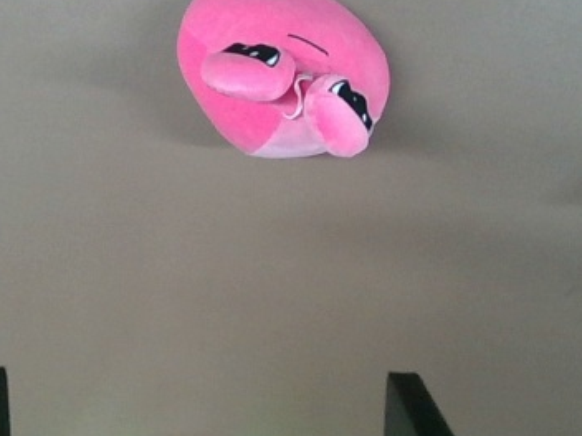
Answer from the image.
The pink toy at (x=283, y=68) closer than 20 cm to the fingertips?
no
